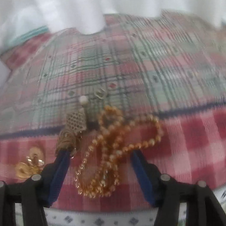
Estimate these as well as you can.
**Question:** Looking at this photo, is the spot at (51, 167) farther from the camera than the spot at (123, 129)? Return a boolean.
**Answer:** false

**Question:** Looking at this photo, is the spot at (58, 186) farther from the camera than the spot at (183, 151)? Return a boolean.
**Answer:** false

**Question:** Looking at this photo, is the spot at (106, 176) farther from the camera than the spot at (37, 68)? Return a boolean.
**Answer:** false

**Question:** Work out how far the spot at (115, 39) is from the camera's viewpoint. Measure in m.
**Answer:** 0.218 m

